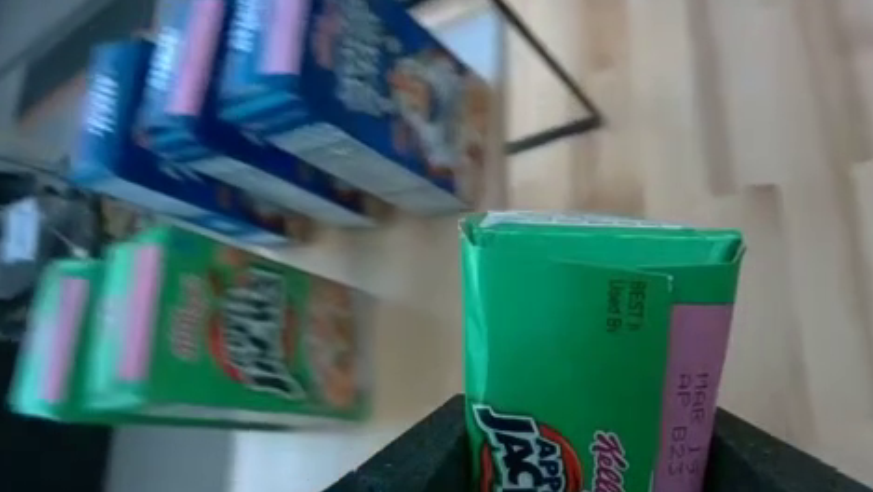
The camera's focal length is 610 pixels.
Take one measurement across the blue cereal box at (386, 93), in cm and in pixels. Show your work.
Actual size ≈ 12.6 cm
Endpoints: (234, 17), (486, 143)
Size in pixels = √((486 − 234)² + (143 − 17)²) = 282 px
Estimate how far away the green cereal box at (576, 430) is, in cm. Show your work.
Actual size ≈ 3.5 cm
Endpoints: (467, 428), (712, 433)
Size in pixels = √((712 − 467)² + (433 − 428)²) = 245 px
Distance from the camera = focal length × actual size / size in pixels = 610 × 3.5 / 245 = 8.7 cm
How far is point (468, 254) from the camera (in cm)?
8.5
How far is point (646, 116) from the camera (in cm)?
44.5
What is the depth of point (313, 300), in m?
0.305
